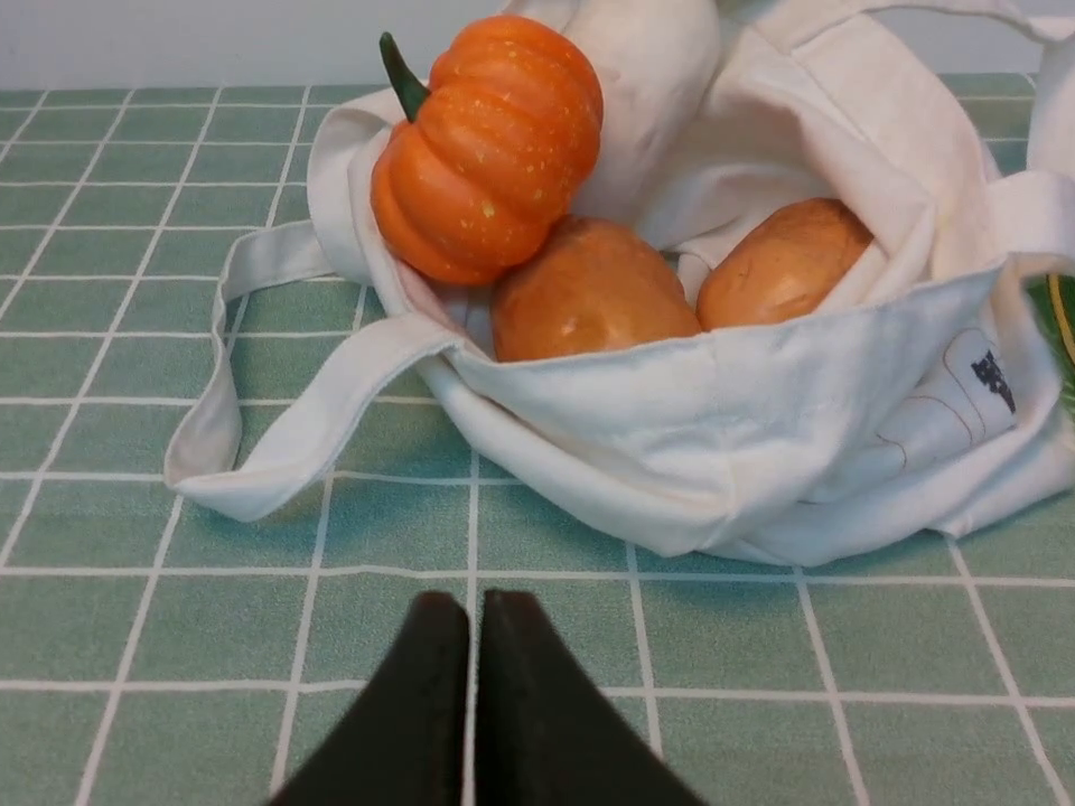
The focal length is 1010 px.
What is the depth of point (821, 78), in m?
0.323
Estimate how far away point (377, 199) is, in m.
0.311
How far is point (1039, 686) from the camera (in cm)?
26.3
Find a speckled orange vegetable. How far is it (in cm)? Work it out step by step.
Location: (492, 149)
Edges: (387, 143), (597, 157)
Apparent size = √((597 - 387)² + (157 - 143)²) = 210 px
Physical size ≈ 6.3 cm
Distance = focal length · physical size / apparent size = 1010 · 6.3 / 210 = 30.3 cm
